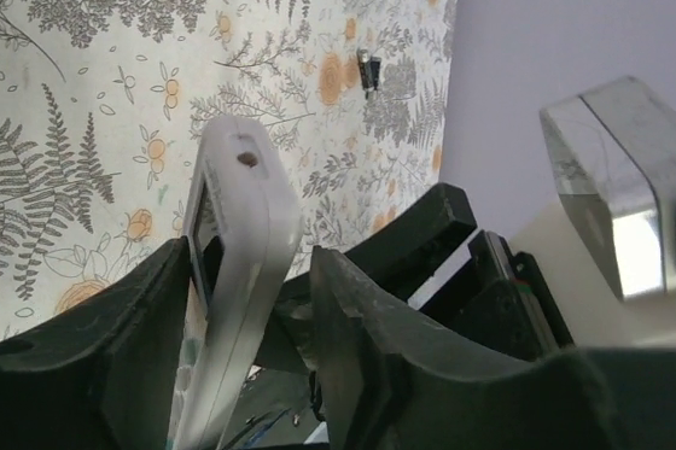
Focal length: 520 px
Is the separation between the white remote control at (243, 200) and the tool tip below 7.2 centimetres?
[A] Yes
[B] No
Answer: [A] Yes
